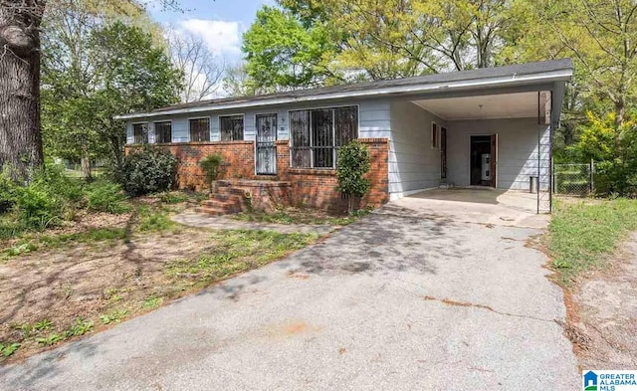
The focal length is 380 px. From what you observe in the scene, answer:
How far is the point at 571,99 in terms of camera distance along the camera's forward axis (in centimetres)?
2178

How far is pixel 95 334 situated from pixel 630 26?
54.3 feet

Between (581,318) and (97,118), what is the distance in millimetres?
18519

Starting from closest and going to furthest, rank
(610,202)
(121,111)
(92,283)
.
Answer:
(92,283) < (610,202) < (121,111)

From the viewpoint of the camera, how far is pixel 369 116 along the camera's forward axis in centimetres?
941

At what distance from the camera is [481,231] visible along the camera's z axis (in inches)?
263

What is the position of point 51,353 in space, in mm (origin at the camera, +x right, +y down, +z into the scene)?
(-2020, 1196, 2889)

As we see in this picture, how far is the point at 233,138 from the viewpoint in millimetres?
12250

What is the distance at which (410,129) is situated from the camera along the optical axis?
35.0ft

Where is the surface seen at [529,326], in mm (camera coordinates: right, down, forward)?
(1749, 1092, 3176)

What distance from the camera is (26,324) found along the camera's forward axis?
3.38 meters

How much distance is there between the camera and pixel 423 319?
3338mm

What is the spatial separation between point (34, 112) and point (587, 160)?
15971 mm

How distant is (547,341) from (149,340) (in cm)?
308

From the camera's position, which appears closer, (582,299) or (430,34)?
(582,299)

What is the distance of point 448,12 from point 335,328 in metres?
19.3

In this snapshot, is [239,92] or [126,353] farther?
[239,92]

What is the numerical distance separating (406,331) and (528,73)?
6.09m

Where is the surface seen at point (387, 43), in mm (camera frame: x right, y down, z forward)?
(3727, -8204, 20594)

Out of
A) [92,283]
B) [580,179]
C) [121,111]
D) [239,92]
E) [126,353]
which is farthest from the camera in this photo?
[239,92]

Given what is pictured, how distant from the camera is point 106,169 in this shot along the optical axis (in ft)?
54.3

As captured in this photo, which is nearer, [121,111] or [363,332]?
[363,332]

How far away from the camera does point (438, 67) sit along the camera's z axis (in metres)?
22.6
